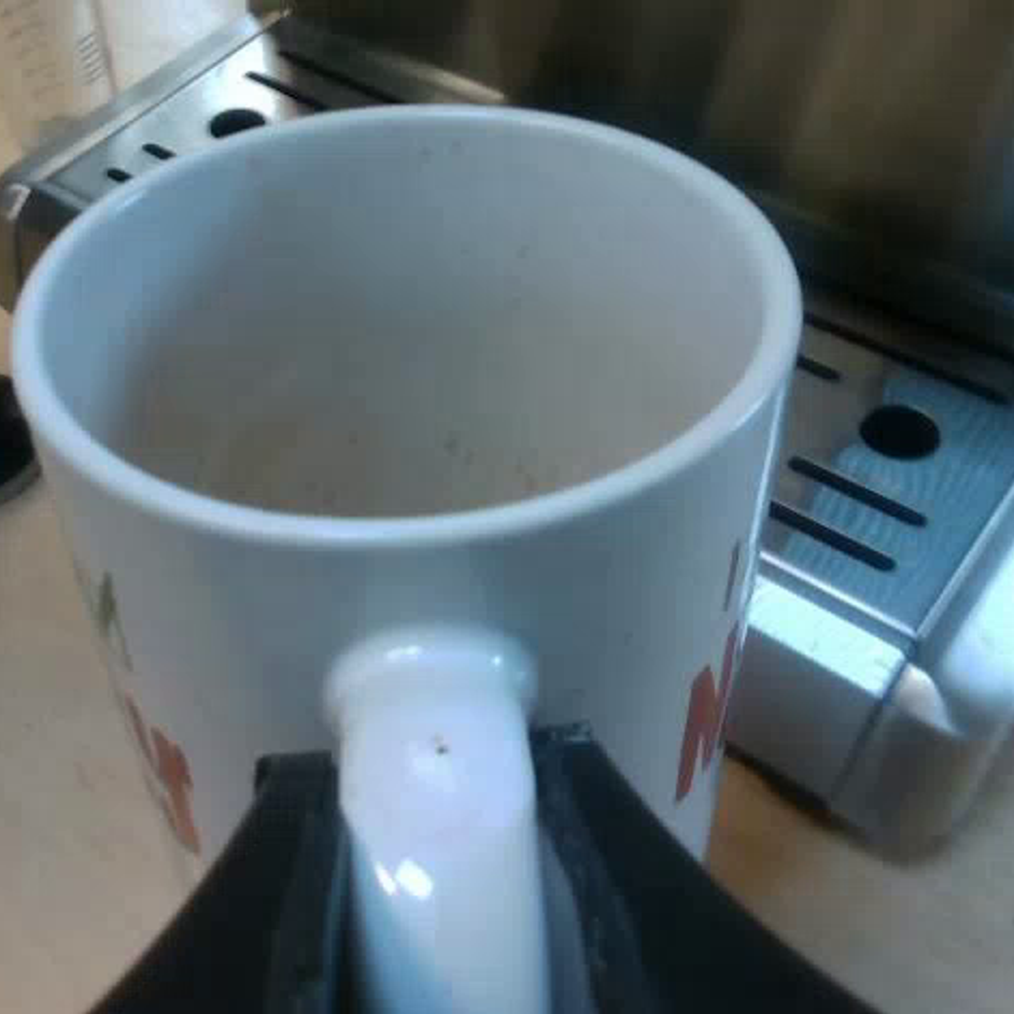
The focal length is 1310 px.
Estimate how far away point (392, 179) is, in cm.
16.8
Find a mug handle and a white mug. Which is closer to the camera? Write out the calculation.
Mug handle: at (427, 705), depth: about 11.0 cm
White mug: at (403, 392), depth: about 18.6 cm
Depths: 11.0 < 18.6
Closer to the camera: mug handle
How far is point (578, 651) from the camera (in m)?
0.129
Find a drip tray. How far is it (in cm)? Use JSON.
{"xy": [924, 571], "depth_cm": 30.6}
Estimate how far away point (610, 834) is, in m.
0.090
